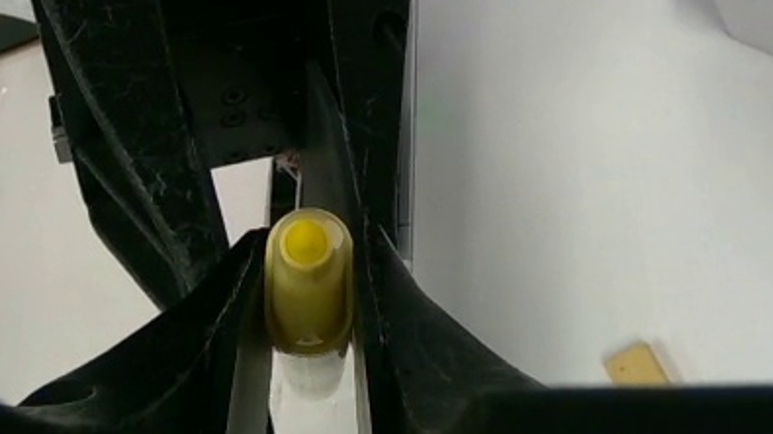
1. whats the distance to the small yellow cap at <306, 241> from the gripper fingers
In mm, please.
32
